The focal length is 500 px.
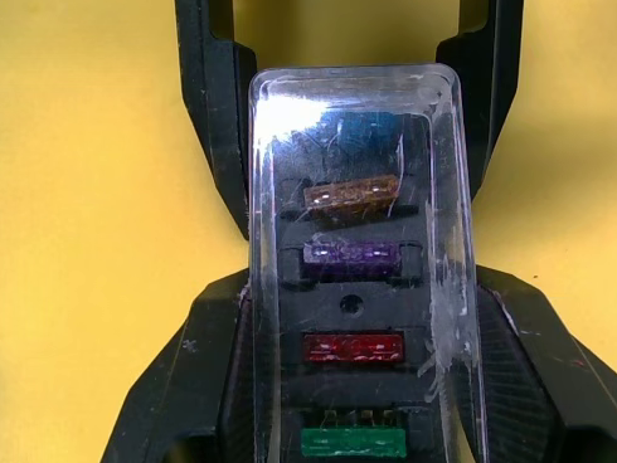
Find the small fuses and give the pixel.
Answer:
(353,349)

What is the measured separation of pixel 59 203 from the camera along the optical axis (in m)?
0.138

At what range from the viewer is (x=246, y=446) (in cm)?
7.4

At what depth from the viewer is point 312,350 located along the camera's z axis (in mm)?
84

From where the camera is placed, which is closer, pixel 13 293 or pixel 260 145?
pixel 260 145

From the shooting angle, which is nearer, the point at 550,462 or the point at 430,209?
the point at 550,462

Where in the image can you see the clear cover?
(358, 112)

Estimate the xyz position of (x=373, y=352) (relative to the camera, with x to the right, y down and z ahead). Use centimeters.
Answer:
(1.1, 2.1, 8.3)

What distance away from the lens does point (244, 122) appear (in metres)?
0.115

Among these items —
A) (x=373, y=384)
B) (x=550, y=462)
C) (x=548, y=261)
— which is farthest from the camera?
(x=548, y=261)

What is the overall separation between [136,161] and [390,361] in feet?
0.301

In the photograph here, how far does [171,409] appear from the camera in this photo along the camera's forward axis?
0.201 feet

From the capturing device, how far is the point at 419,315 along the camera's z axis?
0.086m

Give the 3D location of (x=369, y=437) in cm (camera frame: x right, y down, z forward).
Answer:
(1.0, 3.4, 8.0)

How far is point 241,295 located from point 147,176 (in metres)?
0.067

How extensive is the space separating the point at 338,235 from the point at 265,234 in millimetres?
13

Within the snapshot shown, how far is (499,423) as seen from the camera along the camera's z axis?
0.072 meters

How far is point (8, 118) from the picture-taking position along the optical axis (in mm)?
144

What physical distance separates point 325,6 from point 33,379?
0.134 m
